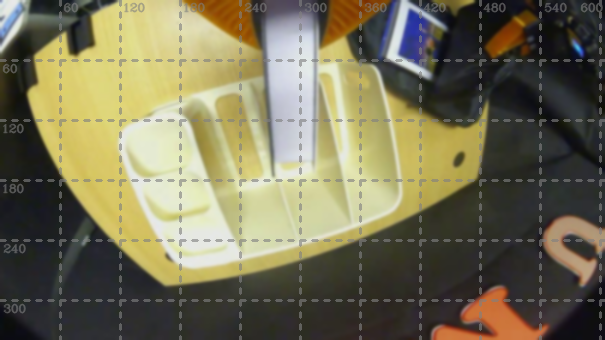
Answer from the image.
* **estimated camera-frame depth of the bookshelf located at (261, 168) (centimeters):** 43.5
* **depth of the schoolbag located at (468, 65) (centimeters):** 27.6
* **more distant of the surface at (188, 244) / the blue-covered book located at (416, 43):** blue-covered book located at (416, 43)
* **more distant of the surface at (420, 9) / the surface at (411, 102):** surface at (411, 102)
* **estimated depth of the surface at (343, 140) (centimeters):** 45.4
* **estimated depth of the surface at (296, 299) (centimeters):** 46.6
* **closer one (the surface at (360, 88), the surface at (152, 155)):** surface at (152, 155)
